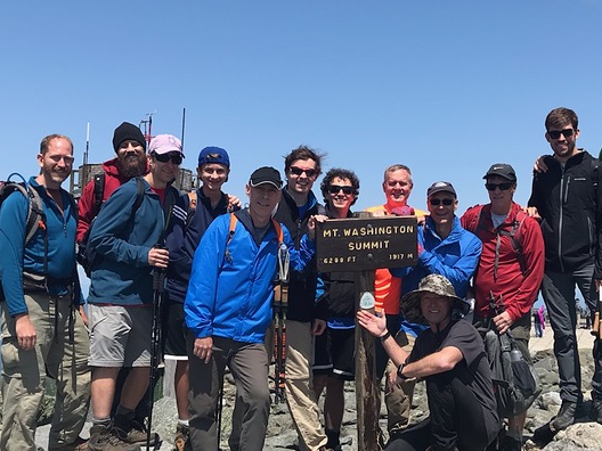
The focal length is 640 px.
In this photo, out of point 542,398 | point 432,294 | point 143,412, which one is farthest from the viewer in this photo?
point 542,398

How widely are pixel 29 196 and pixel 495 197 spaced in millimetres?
5003

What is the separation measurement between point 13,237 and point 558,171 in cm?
597

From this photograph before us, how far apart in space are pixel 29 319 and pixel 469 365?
4.42 metres

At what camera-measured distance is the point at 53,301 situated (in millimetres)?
6891

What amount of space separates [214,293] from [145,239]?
41.0 inches

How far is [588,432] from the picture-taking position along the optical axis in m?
7.21

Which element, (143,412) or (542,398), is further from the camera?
(542,398)

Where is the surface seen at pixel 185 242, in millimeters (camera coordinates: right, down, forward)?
(-1250, 183, 7094)

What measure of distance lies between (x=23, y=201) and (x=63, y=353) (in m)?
1.72

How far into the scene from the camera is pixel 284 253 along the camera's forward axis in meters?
6.89

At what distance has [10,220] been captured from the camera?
6.49 meters

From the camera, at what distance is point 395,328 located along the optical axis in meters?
7.42

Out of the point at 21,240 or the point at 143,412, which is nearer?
the point at 21,240

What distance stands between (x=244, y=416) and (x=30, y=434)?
7.27ft

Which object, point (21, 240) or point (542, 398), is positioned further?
point (542, 398)

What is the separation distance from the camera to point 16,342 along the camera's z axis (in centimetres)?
666

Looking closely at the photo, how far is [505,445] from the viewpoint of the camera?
752cm

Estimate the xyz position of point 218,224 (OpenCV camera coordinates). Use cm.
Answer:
(-84, 0, 667)

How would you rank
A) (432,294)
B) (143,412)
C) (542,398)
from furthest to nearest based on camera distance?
(542,398) → (143,412) → (432,294)

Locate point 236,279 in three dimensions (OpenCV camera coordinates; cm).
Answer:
(-65, 56, 660)

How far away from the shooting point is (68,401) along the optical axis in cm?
759

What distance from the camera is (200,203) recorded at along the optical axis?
7.30 m
